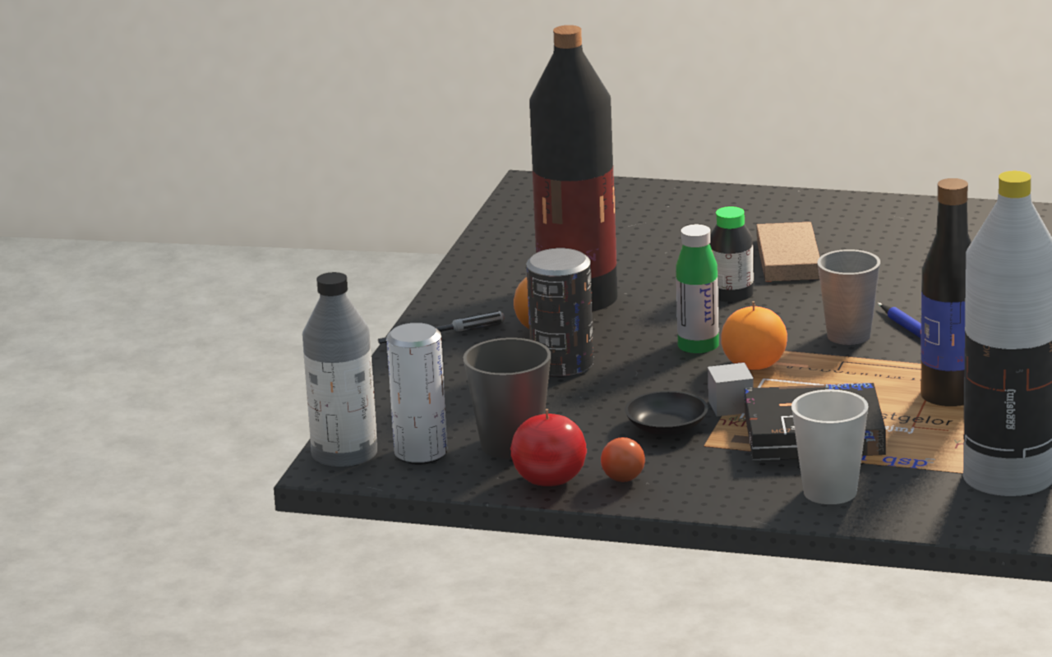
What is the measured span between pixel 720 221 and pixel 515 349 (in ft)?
1.245

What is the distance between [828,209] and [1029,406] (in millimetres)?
756

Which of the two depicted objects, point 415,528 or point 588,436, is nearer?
point 588,436

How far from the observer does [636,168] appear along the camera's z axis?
19.122 feet

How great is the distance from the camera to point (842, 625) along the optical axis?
15.300 feet

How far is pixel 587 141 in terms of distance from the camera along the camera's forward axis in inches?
136.41

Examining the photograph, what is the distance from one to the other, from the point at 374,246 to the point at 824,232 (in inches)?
92.82

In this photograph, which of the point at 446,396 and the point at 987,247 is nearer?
the point at 987,247

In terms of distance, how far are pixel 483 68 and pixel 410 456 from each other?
8.717 ft

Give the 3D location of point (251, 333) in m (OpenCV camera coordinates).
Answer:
(-0.481, 0.009, 5.685)

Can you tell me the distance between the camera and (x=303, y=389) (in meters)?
5.466

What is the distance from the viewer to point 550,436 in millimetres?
3132

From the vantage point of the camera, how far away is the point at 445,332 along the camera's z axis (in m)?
3.513

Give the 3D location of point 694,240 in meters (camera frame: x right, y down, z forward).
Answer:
(0.176, -0.092, 3.390)

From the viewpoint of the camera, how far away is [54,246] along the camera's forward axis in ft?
19.969

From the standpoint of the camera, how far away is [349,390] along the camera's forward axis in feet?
10.484

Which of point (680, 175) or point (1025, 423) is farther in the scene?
point (680, 175)

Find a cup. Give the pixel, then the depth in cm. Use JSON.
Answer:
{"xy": [506, 388], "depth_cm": 318.4}
